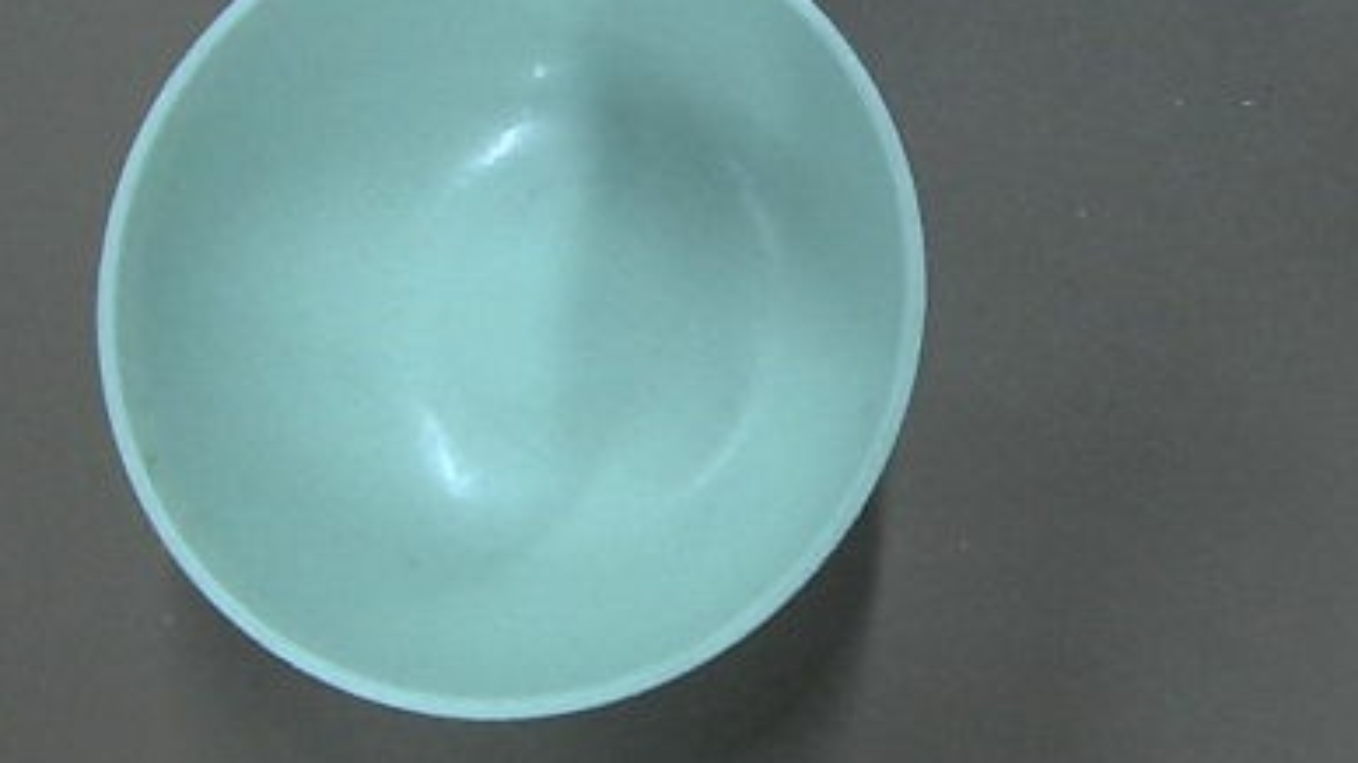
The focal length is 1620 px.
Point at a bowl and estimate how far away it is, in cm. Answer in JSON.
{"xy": [512, 295], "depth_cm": 31.1}
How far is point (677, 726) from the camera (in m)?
0.301
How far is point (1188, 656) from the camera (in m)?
0.297
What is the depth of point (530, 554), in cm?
29.7
